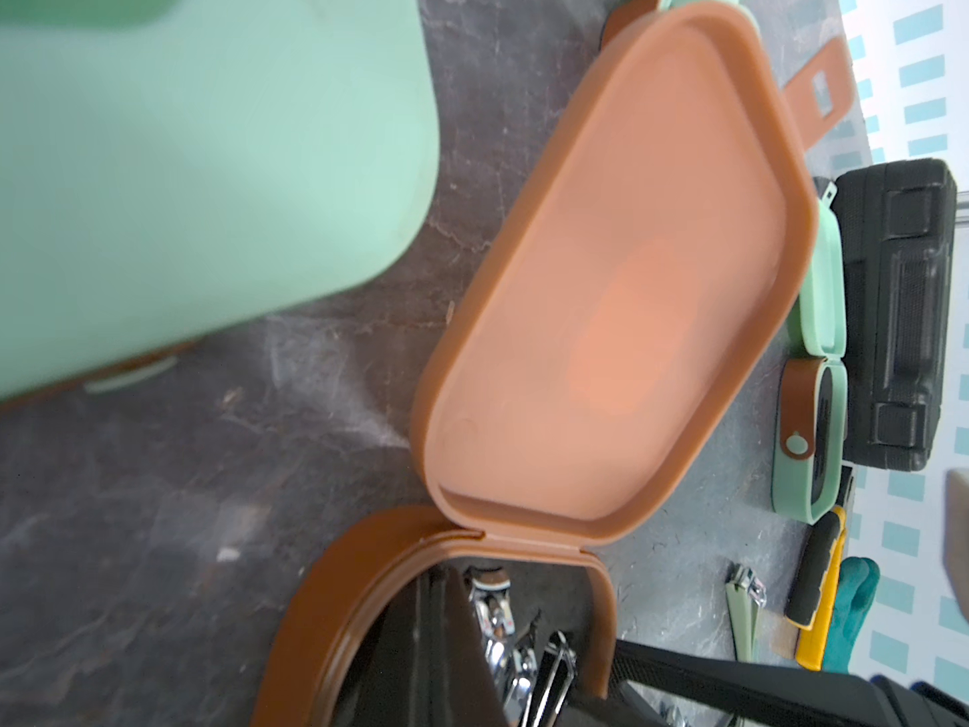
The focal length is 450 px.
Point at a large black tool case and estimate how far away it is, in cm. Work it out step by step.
Location: (893, 204)
Endpoints: (875, 466), (896, 163)
Size in the image = √((896 - 875)² + (466 - 163)²) = 304 px
Physical size ≈ 22.6 cm
Distance from the camera = focal length · physical size / size in the image = 450 · 22.6 / 304 = 33.5 cm
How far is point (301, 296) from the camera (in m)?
0.063
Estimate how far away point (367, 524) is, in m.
0.101
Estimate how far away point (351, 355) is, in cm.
9.9
